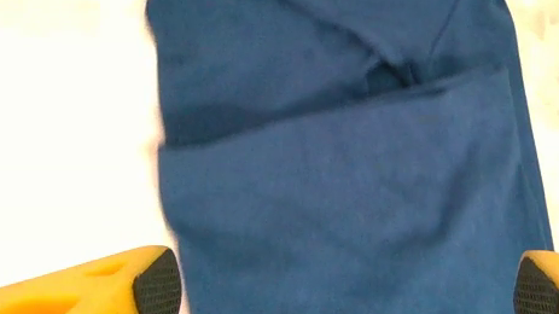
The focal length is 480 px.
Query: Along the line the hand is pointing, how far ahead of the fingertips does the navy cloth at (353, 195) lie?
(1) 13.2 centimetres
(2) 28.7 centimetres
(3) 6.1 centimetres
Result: 1
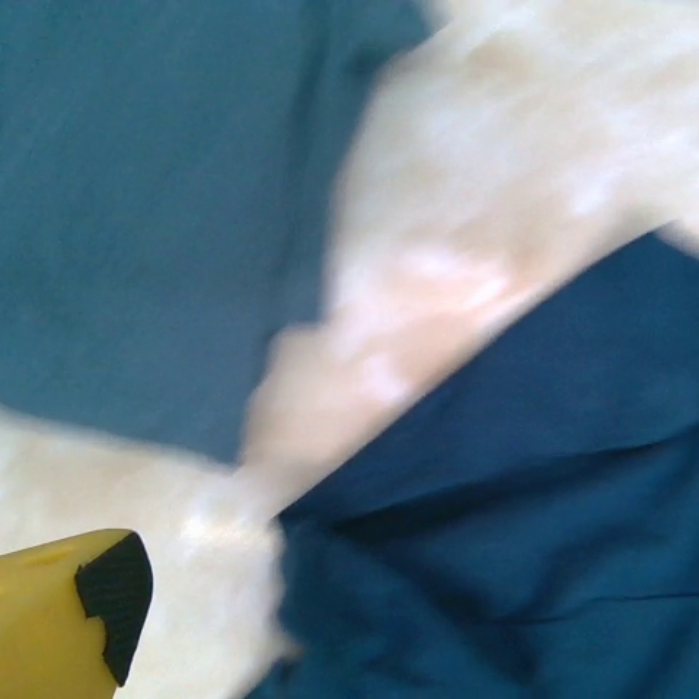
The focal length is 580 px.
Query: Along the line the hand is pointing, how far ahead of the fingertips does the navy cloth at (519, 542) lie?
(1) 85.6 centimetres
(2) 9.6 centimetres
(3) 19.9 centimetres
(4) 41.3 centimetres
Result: 2
